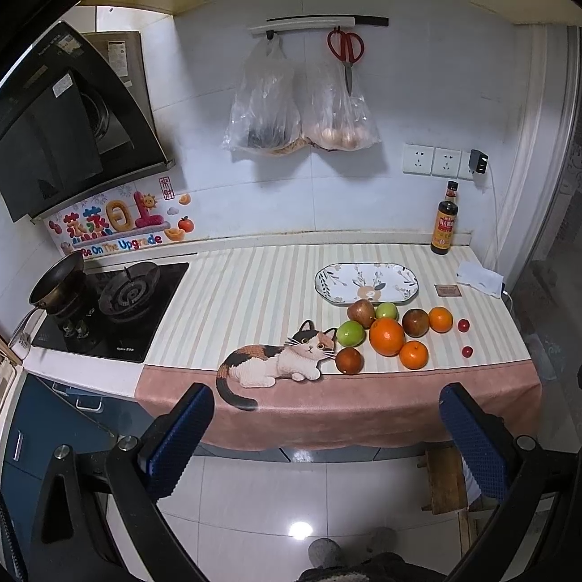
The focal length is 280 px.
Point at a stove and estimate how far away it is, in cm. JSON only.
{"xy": [113, 318], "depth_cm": 65.8}
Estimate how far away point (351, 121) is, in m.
0.521
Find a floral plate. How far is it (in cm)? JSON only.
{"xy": [342, 284], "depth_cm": 73.4}
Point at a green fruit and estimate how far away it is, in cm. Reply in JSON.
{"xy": [352, 334], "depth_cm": 58.0}
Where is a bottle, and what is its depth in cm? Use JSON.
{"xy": [447, 215], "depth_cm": 73.0}
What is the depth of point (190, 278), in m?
0.792
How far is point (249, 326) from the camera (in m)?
0.653
